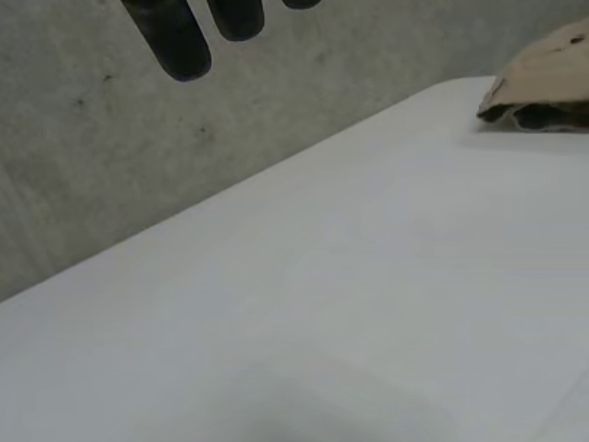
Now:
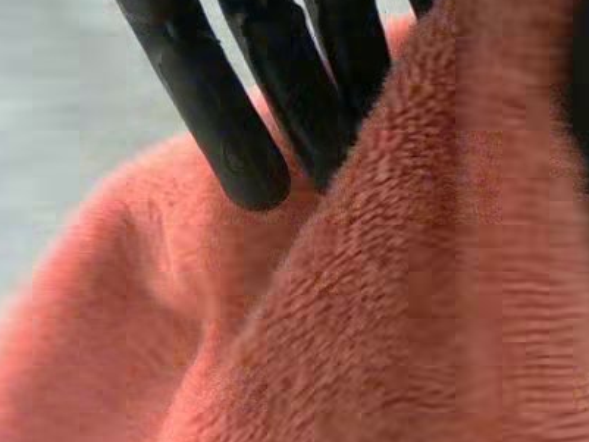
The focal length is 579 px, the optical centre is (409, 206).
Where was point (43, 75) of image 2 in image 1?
out of view
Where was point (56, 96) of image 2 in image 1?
out of view
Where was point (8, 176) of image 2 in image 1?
out of view
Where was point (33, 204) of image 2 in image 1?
out of view
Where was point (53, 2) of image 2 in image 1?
out of view
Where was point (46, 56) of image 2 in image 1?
out of view
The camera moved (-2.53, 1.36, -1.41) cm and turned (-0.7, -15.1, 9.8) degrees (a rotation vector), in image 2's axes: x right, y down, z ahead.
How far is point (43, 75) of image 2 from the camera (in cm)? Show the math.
Same point in image 1: out of view, so can't triangulate
Depth by eye ≈ 56.3 cm
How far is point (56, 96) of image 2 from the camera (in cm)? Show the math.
Same point in image 1: out of view, so can't triangulate
Depth by eye ≈ 57.0 cm
